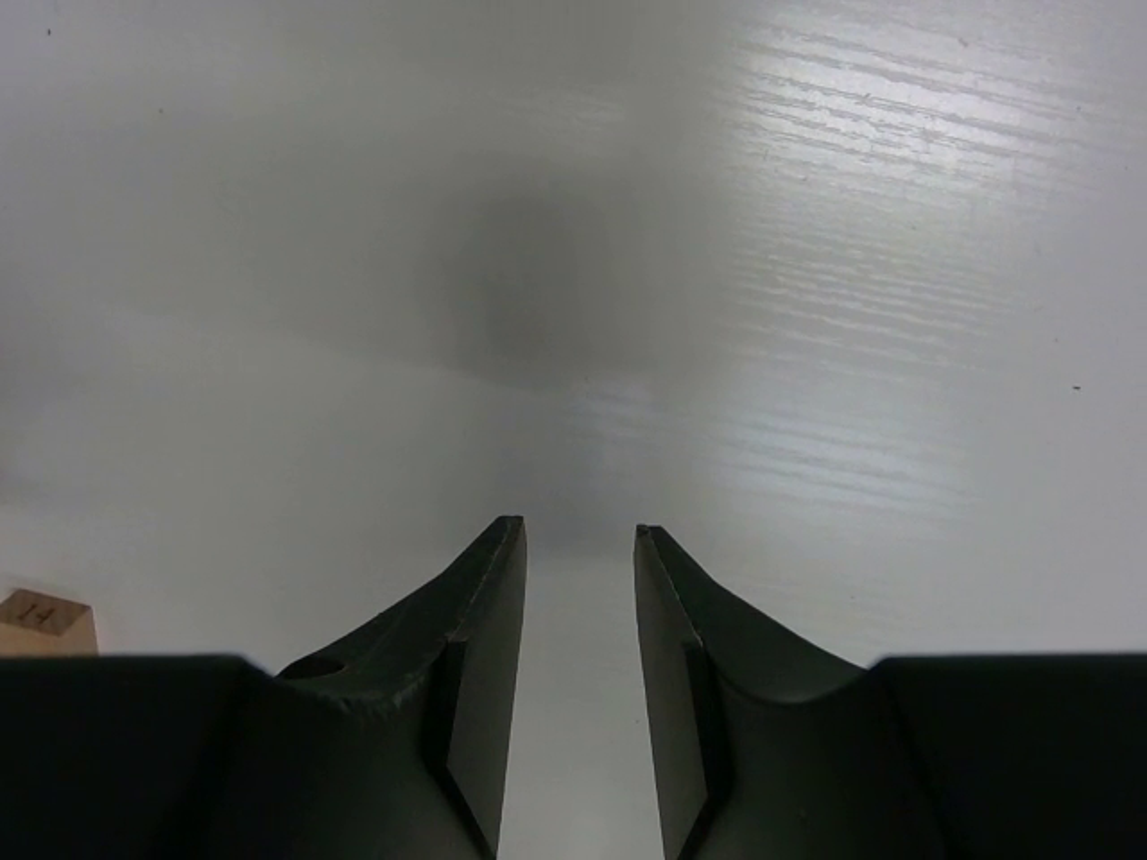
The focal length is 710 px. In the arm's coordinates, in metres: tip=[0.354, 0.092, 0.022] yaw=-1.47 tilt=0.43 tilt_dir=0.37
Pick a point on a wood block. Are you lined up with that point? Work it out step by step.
Wood block: at (42, 626)
Spot straight below the gripper: (592, 458)
Gap right in the image: about -0.175 m
Gap up in the image: about -0.066 m
Image right, in the arm's axes = (cos(yaw), sin(yaw)) = (cos(-1.47), sin(-1.47)) = (0.101, -0.995)
Image up, in the arm's axes = (-sin(yaw), cos(yaw)) = (0.995, 0.101)
Move = gap right * image right + gap up * image up = -0.175 * (0.101, -0.995) + (-0.066) * (0.995, 0.101) = (-0.083, 0.167) m
Goal = tip + move = (0.354, 0.092) + (-0.083, 0.167) = (0.271, 0.259) m
Distance to move = sqrt((-0.083)^2 + 0.167^2) = 0.186 m
Lined up (within 0.02 m)? 0.186 >= 0.02, so no
